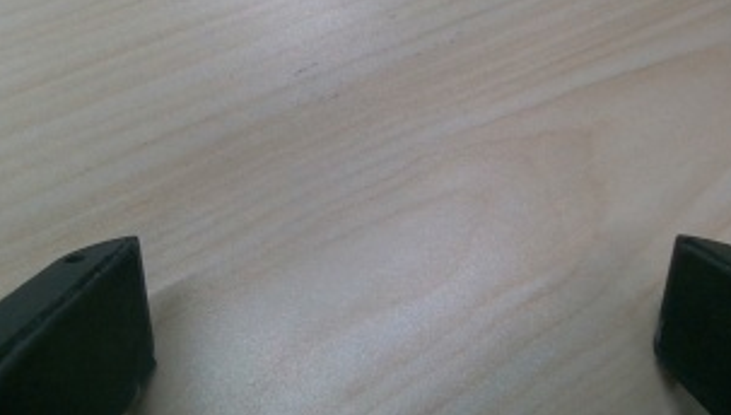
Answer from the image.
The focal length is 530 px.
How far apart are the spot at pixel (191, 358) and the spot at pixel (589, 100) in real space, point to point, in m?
0.145
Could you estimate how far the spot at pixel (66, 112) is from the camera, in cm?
16.1
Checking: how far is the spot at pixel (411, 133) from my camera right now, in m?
0.164
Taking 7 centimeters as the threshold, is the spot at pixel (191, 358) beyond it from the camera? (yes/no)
yes
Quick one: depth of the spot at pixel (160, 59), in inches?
6.8
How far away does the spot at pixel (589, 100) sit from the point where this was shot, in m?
0.174
